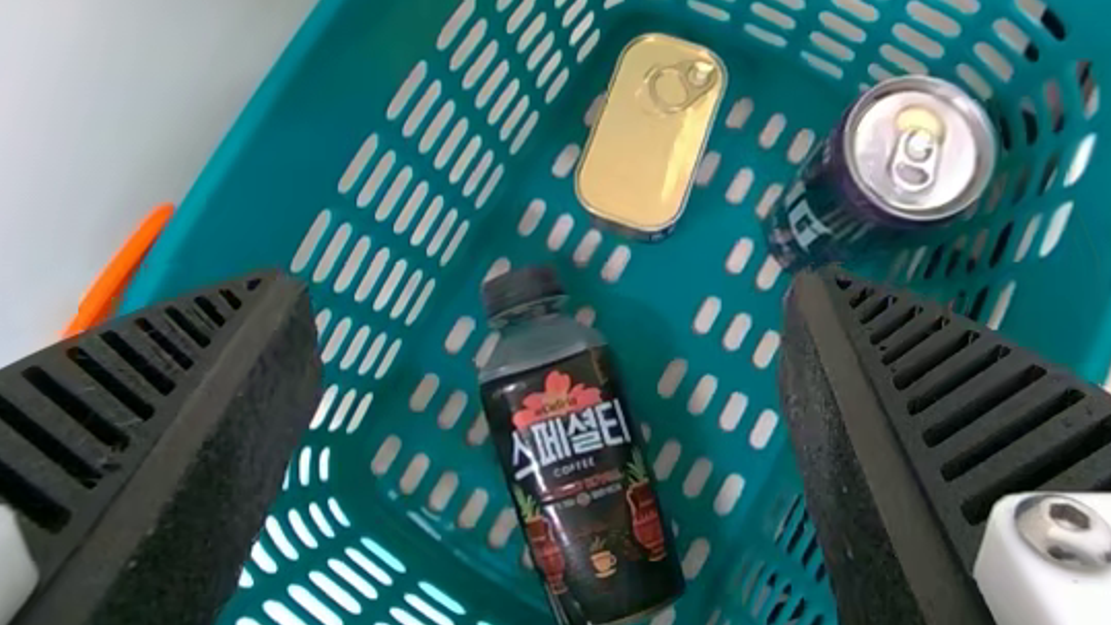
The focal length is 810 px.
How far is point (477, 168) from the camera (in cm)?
39.5
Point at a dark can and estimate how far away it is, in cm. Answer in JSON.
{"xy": [905, 159], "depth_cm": 29.2}
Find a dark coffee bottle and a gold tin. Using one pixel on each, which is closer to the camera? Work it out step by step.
Dark coffee bottle: pixel (576, 458), depth ~ 35.0 cm
Gold tin: pixel (648, 135), depth ~ 40.5 cm
Compare the depths: 35.0 < 40.5
Closer: dark coffee bottle
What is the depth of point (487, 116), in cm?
38.1
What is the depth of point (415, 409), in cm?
42.4
